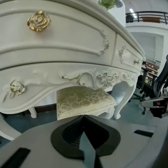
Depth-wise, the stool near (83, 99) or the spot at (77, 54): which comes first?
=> the spot at (77, 54)
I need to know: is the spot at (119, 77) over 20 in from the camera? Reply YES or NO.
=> NO
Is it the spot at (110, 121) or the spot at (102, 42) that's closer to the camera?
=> That would be the spot at (110, 121).
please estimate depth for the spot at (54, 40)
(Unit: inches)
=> About 2.9 in from the camera.
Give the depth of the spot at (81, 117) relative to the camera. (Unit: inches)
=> It's 3.5 in away.
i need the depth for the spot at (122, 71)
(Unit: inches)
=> It's roughly 8.4 in from the lens.
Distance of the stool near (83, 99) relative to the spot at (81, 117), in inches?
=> Roughly 7.2 in.
